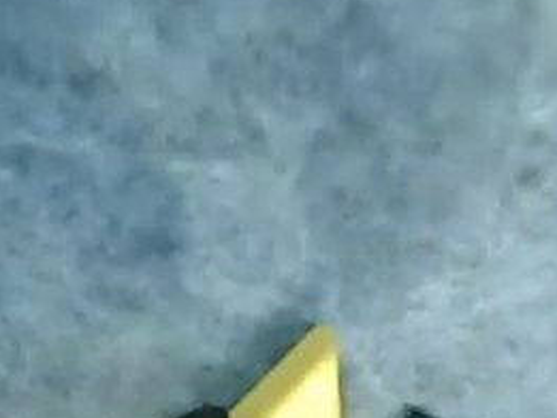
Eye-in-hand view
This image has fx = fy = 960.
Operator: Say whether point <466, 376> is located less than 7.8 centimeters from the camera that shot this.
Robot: No
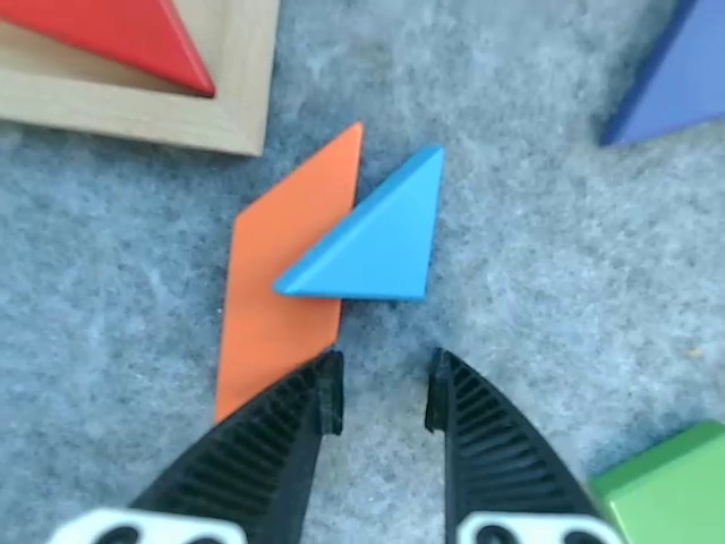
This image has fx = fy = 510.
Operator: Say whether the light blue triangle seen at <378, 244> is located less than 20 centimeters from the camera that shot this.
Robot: Yes
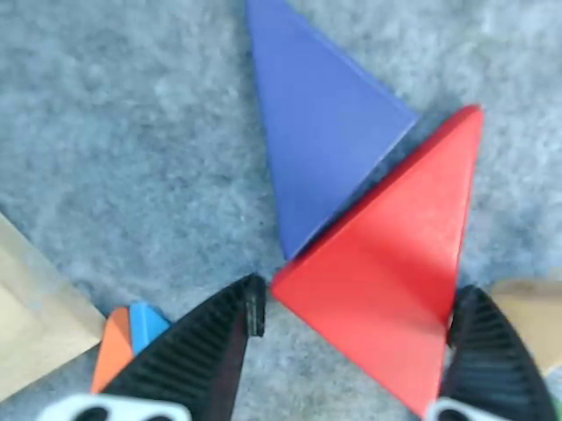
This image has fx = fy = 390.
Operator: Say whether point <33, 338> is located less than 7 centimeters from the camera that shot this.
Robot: No
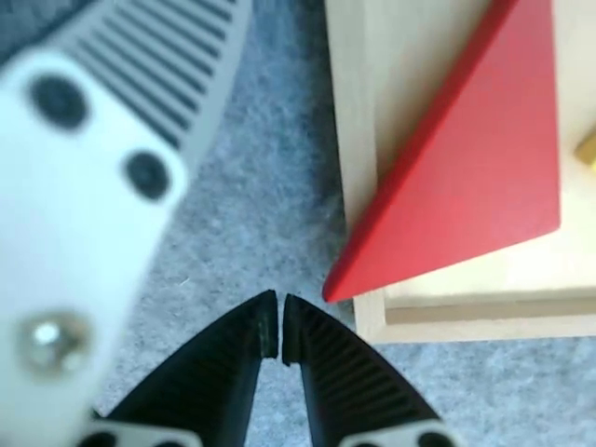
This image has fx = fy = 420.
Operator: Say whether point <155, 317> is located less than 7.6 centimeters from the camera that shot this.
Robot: No
